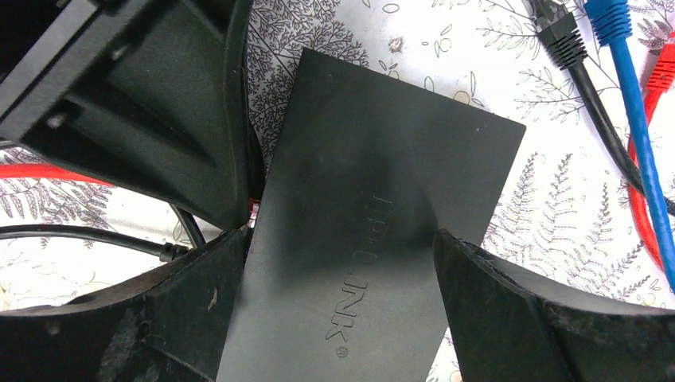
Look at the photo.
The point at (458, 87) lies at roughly 6.5 inches from the camera.
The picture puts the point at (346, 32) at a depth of 6.1 inches.
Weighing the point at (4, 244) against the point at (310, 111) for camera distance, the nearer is the point at (310, 111).
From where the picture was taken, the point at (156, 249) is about 6.2 inches away.
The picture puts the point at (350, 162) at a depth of 5.6 inches.
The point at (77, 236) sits 6.0 inches from the camera.
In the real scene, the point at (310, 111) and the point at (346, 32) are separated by 1.8 inches, point to point.
